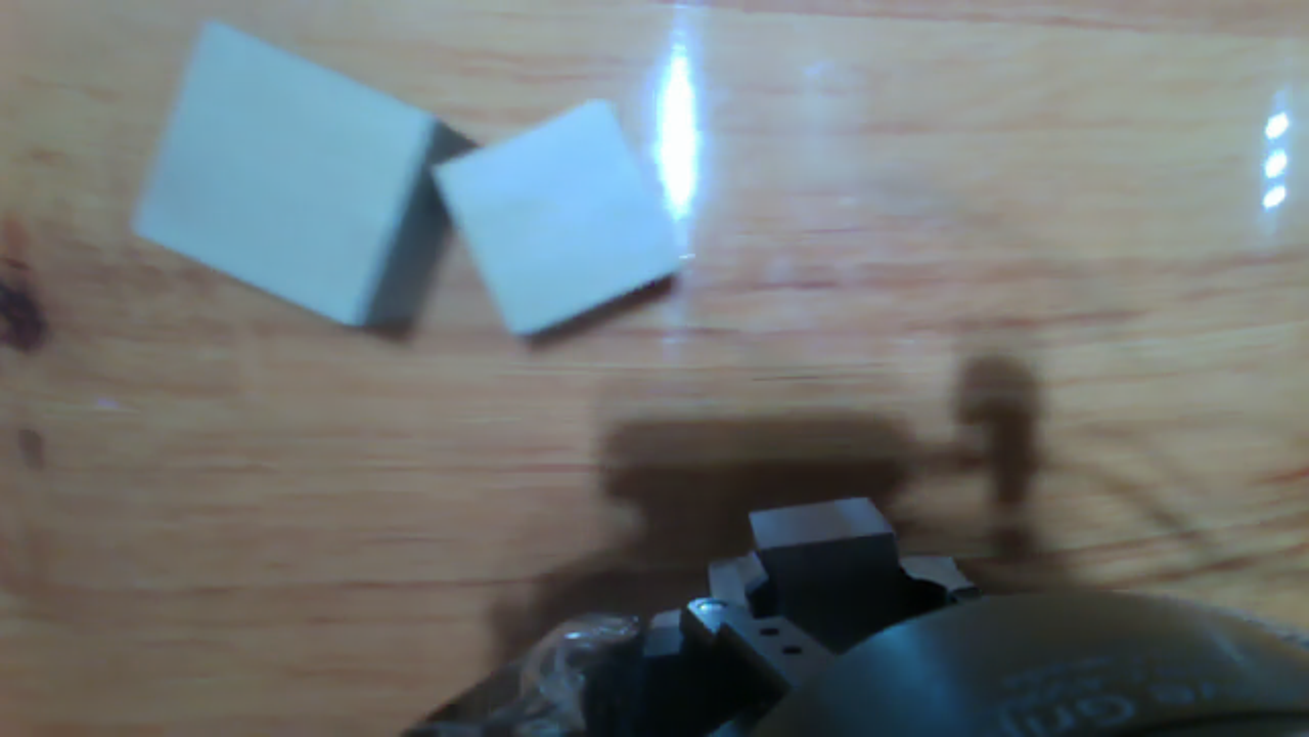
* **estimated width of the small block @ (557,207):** 4.9cm
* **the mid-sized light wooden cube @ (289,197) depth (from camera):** 23.5cm
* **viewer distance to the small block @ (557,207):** 24.6cm
